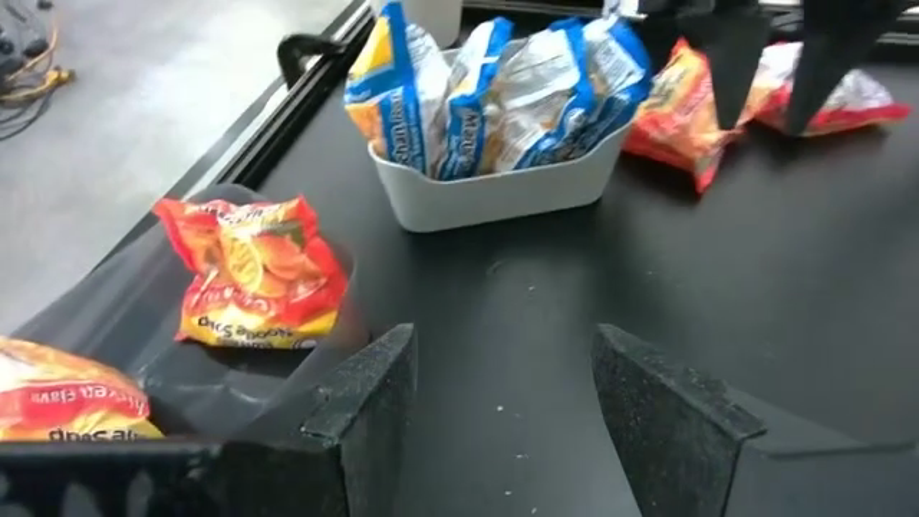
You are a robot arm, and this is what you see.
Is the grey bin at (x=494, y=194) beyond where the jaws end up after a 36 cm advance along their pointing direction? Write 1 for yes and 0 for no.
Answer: 0
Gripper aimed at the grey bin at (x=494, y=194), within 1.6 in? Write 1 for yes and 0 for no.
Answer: 1
